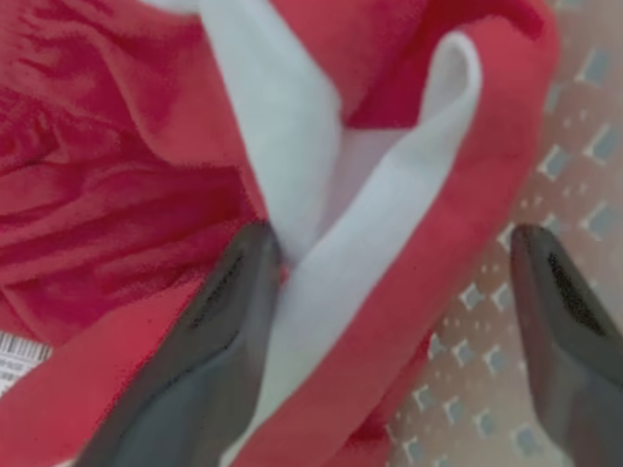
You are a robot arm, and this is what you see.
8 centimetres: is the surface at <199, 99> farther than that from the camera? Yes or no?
yes
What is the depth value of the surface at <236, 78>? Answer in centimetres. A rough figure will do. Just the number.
9
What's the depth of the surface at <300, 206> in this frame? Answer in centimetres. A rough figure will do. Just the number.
10
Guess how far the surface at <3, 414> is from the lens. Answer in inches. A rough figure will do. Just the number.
6
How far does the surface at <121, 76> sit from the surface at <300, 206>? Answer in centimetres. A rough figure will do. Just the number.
3
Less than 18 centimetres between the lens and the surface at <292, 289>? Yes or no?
yes
